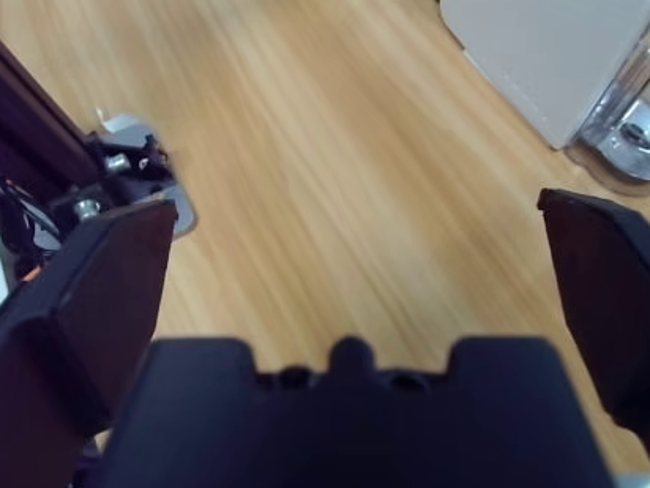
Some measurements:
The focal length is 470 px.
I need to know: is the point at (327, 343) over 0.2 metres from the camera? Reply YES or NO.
YES
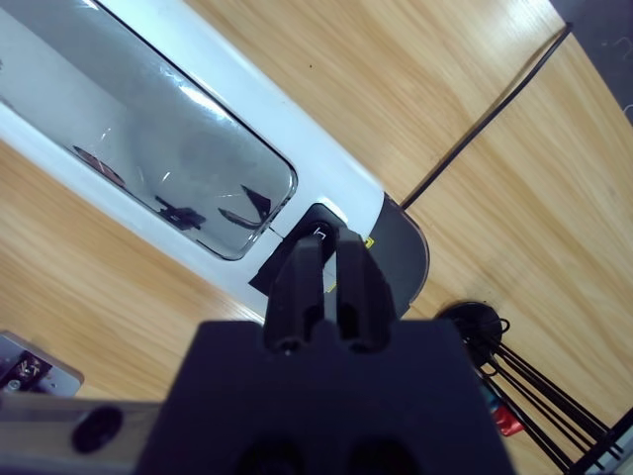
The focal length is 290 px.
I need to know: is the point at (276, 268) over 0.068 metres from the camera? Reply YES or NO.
YES
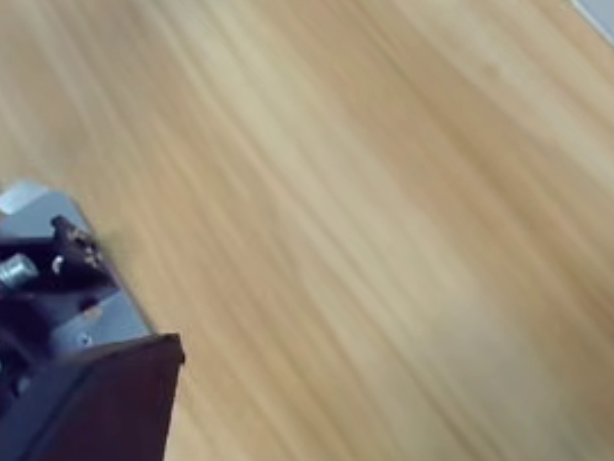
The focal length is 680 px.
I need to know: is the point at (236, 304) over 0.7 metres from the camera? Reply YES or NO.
NO
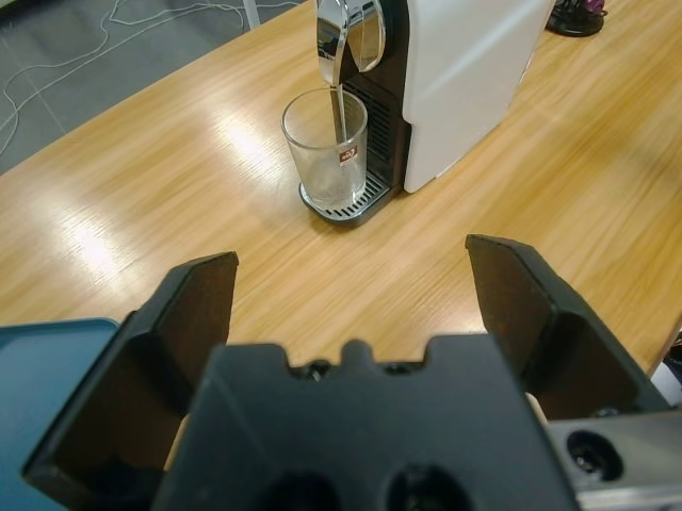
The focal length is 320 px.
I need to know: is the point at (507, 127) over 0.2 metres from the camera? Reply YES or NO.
YES
